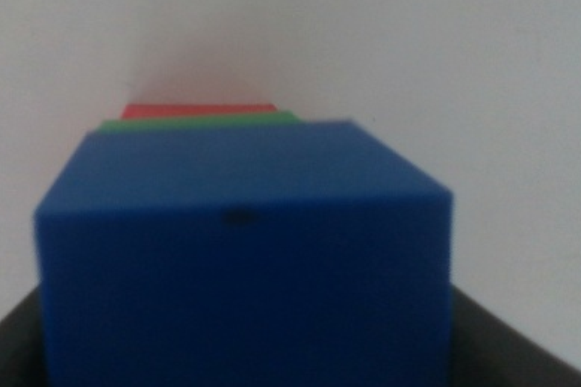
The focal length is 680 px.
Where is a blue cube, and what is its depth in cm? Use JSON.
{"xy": [244, 262], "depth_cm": 8.5}
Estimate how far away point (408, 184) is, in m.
0.104
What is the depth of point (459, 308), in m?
0.097
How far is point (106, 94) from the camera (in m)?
0.220
